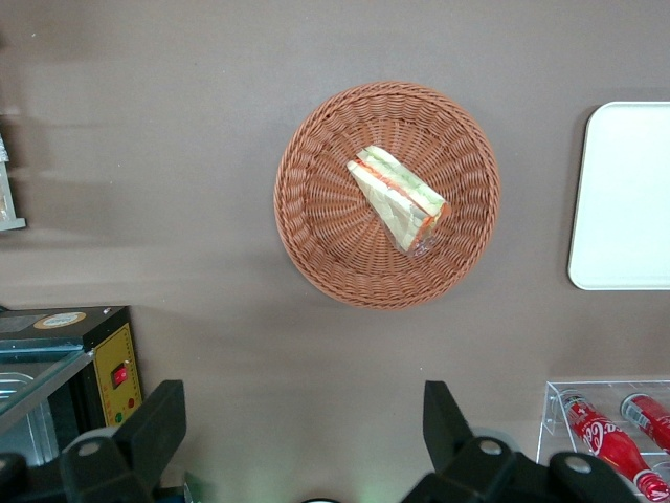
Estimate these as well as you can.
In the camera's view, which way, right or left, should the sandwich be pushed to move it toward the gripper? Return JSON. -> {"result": "left"}
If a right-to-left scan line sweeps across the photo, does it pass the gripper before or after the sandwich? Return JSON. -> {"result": "after"}
